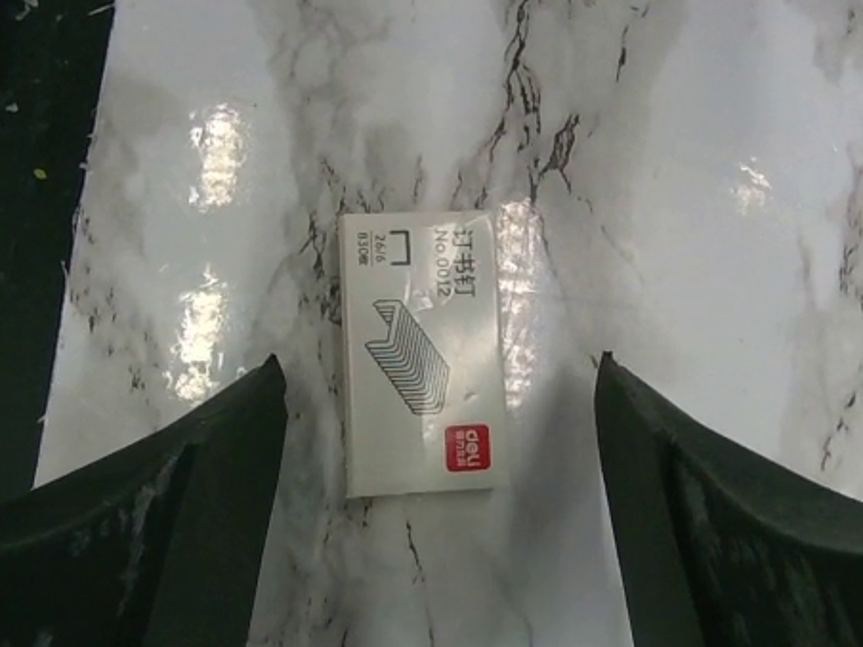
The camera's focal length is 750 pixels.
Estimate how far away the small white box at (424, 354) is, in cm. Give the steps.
Real size ≈ 5.3 cm
Opposite edges: (420, 214), (428, 491)
Apparent size = sqrt((428 - 420)^2 + (491 - 214)^2) = 277 px
Depth = focal length * real size / apparent size = 750 * 5.3 / 277 = 14.4 cm
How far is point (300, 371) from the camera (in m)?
0.156
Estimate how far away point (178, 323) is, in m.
0.154
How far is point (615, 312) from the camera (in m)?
0.165
